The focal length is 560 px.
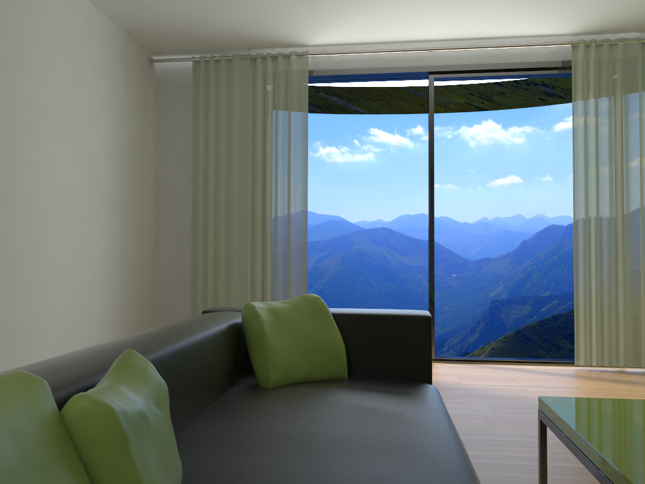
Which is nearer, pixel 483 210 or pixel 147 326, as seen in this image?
pixel 147 326

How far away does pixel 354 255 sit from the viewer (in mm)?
10838

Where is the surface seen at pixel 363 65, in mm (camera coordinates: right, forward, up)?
(352, 4772, 1504)

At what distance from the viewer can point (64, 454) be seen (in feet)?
2.54

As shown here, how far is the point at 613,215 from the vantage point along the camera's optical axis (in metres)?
4.39

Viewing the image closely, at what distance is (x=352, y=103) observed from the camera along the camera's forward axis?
10.9 metres

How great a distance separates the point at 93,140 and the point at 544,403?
132 inches

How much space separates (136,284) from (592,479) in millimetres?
3586

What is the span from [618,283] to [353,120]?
729cm

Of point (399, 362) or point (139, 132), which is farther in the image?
point (139, 132)

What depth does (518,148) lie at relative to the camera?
10.4 metres

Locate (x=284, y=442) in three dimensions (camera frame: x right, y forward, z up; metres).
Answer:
(-0.10, 1.47, -0.53)

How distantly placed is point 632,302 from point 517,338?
6270mm

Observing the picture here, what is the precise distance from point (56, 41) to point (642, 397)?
169 inches

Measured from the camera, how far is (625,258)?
4326 mm

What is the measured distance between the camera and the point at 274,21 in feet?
13.7

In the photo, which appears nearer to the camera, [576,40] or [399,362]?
[399,362]

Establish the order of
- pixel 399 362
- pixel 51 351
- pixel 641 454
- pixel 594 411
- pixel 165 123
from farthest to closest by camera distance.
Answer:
pixel 165 123 > pixel 51 351 > pixel 399 362 > pixel 594 411 > pixel 641 454

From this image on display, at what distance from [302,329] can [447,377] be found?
216 centimetres

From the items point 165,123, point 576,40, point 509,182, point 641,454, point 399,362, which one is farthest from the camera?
point 509,182

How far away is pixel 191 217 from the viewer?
478cm

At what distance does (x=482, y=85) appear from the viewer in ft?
35.0

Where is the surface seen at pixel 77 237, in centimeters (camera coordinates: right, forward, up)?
(-164, 374, 3)
